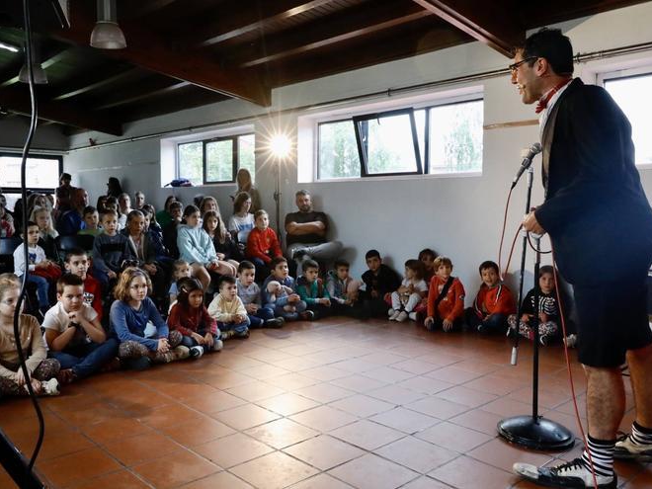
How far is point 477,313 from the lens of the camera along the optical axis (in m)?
4.98

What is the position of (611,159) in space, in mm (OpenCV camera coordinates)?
(953, -284, 1911)

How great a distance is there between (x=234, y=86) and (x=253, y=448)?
511cm

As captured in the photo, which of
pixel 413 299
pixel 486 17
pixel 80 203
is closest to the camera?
pixel 486 17

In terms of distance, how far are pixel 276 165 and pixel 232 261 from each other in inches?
66.9

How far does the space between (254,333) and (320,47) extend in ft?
10.2

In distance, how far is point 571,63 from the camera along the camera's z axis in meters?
2.09

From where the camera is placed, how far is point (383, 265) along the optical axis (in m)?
5.92

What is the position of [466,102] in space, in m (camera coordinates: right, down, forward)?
(1.36, -1.38, 5.49)

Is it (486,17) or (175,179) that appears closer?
(486,17)

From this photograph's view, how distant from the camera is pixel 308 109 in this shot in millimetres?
6591

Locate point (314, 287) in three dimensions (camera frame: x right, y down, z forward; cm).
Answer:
(-12, 45, 577)

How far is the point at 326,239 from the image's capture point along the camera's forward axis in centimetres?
656

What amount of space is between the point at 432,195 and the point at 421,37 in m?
1.52

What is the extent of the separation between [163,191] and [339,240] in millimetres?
4067

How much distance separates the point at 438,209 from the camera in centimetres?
554

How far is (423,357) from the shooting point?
4.05 m

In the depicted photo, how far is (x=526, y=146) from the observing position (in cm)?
483

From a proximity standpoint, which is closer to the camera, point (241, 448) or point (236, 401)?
point (241, 448)

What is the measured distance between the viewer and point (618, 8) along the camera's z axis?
14.2ft

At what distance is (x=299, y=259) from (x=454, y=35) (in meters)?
2.77

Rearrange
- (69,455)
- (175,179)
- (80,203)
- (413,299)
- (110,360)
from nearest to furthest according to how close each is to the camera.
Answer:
(69,455), (110,360), (413,299), (80,203), (175,179)

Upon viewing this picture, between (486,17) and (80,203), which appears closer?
(486,17)
